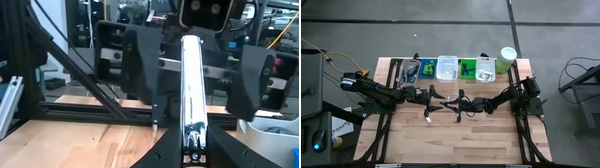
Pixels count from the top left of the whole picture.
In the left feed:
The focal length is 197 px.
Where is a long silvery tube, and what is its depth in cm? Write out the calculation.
Location: (192, 92)
Endpoints: (180, 101), (205, 101)
Size in the image = 205 - 180 = 25 px
Actual size ≈ 1.3 cm
Depth = focal length · actual size / size in the image = 197 · 1.3 / 25 = 10.2 cm
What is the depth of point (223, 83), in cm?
18.3
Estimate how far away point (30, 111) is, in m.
0.47
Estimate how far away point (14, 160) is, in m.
0.34
